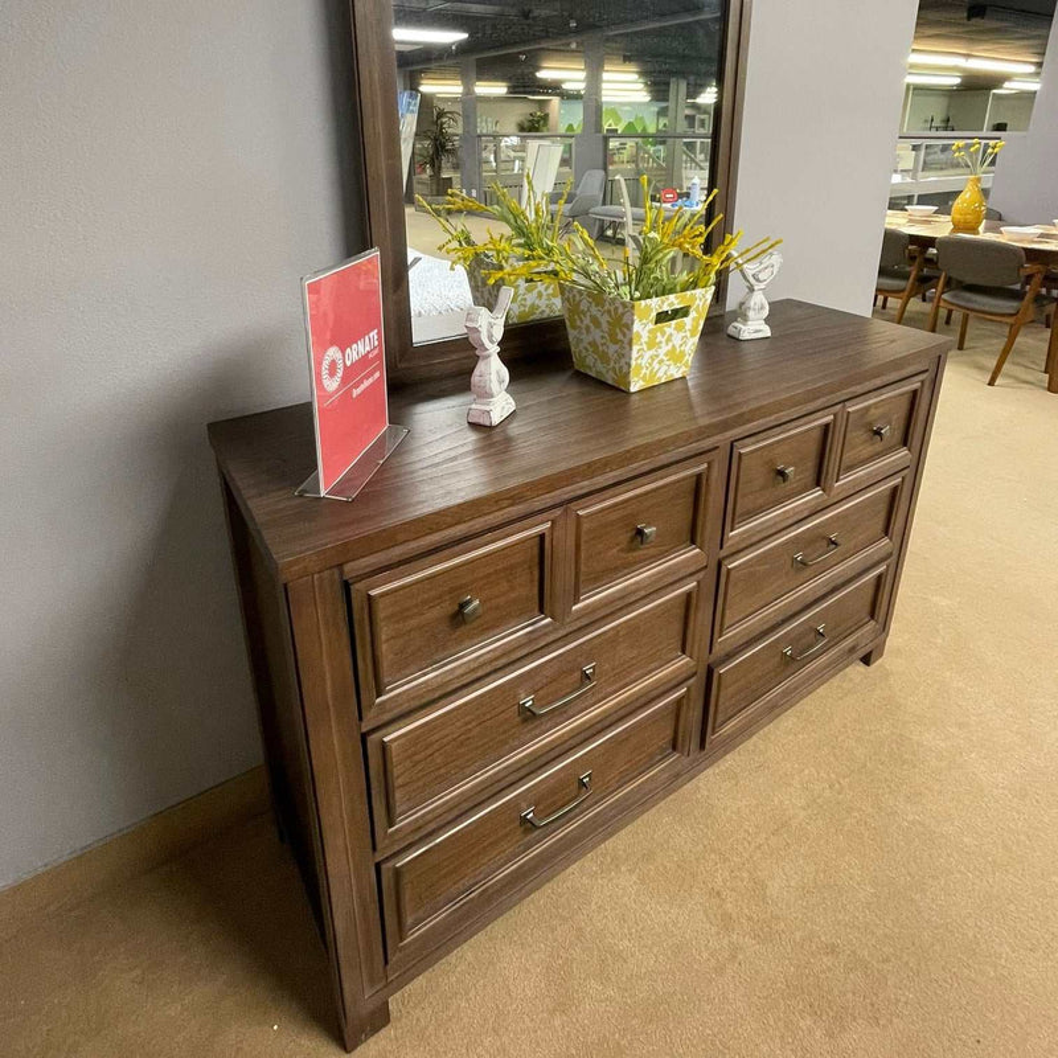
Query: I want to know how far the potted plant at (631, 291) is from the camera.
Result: 183.3cm.
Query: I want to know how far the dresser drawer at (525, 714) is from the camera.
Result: 174.1cm.
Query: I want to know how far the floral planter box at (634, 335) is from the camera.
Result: 179.3cm.
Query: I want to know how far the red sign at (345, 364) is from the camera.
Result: 152.5cm.
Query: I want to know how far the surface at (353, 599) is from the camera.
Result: 147.9cm.
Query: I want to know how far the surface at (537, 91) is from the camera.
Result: 180.7cm.
